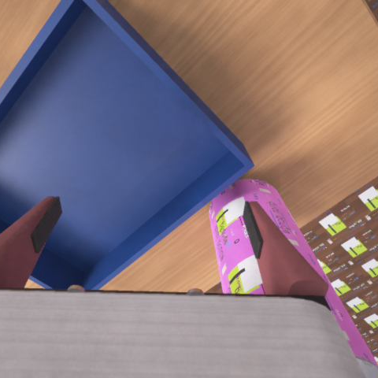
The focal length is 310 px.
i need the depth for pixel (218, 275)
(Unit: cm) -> 26.7 cm.
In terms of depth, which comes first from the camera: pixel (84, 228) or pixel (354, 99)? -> Pixel (354, 99).
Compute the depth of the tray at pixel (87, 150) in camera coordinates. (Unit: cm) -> 20.0 cm.
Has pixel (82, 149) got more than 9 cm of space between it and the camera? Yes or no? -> Yes.
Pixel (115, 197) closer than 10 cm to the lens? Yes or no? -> No.
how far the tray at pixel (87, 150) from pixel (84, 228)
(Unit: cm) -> 6.6 cm.
